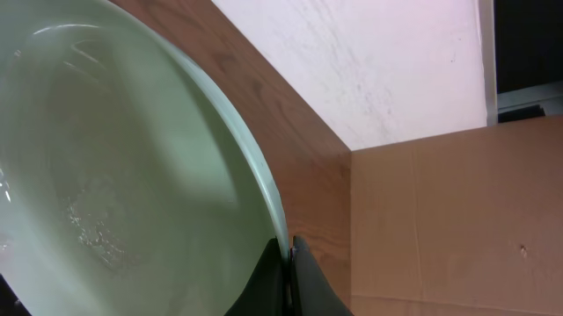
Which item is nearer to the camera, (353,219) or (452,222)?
(452,222)

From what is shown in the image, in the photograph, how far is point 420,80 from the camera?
22.90 inches

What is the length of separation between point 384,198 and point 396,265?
168mm

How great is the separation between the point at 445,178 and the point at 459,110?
0.164 m

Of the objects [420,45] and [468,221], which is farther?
[468,221]

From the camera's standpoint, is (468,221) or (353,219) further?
(353,219)

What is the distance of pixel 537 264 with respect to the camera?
53.8 centimetres

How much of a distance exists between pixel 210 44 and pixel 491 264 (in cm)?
68.4

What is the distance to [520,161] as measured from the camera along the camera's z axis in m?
0.610

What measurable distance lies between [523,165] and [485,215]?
133mm

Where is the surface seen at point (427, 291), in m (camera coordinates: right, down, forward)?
(0.328, 0.299, 0.625)

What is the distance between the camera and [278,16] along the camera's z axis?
18.81 inches

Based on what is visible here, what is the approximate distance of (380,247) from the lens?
0.720m

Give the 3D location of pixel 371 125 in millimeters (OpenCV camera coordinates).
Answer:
(241, -83, 742)

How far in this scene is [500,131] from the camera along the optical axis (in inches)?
25.71

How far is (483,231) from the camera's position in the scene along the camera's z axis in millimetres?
603

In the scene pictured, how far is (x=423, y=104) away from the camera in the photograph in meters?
0.647
